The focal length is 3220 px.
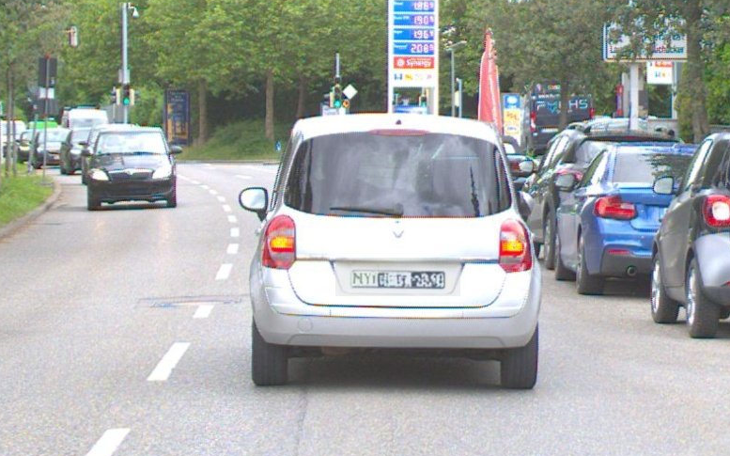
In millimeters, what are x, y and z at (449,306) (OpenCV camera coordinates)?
(459, 417, 17433)

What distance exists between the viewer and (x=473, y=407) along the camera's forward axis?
17.1 m

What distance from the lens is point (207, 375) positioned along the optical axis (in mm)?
19368

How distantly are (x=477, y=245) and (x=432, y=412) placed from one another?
1252mm

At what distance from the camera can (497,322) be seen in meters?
17.5

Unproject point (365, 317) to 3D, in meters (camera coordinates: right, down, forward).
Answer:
(0.00, 0.48, 17.48)

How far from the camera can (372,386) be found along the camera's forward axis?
18.2 m

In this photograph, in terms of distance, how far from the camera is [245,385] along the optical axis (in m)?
18.4

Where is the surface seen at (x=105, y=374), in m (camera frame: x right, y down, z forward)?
(-1.57, 0.88, 19.57)

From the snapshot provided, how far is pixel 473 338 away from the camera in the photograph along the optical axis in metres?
17.5

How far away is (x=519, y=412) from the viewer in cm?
1683

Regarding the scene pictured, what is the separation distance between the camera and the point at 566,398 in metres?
17.7

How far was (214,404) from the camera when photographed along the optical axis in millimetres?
17256
